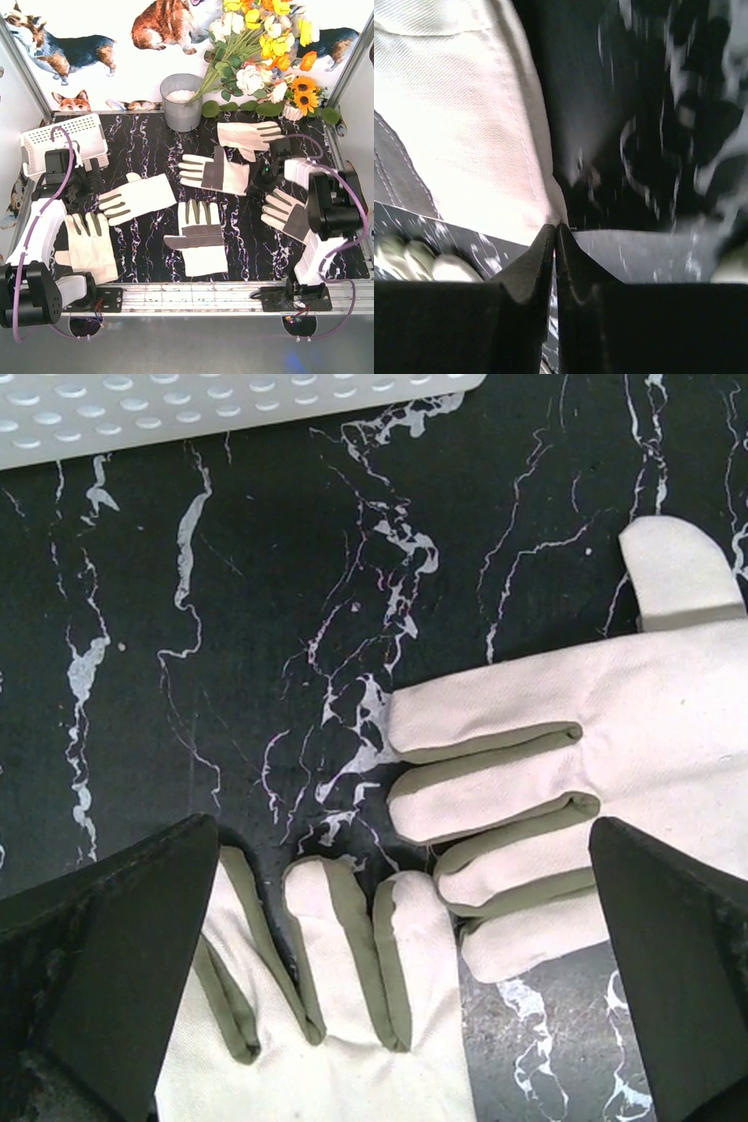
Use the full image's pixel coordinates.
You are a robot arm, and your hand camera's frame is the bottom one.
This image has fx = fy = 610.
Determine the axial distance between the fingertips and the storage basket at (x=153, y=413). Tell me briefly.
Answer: 152 mm forward.
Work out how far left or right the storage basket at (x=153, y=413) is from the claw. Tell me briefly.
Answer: 92 mm left, approximately.
